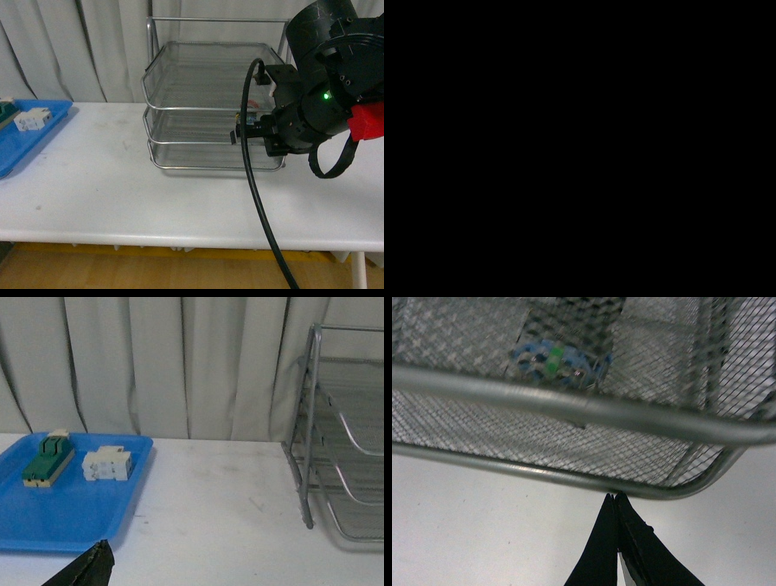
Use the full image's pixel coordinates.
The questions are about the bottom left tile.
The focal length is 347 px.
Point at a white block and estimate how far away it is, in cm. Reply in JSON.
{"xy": [107, 465], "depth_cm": 59.6}
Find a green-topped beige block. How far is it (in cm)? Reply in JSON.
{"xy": [46, 458], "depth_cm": 62.0}
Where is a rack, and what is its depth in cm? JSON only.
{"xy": [310, 433], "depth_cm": 52.2}
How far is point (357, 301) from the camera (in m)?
0.595
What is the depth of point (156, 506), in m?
0.552
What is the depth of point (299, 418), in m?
0.702
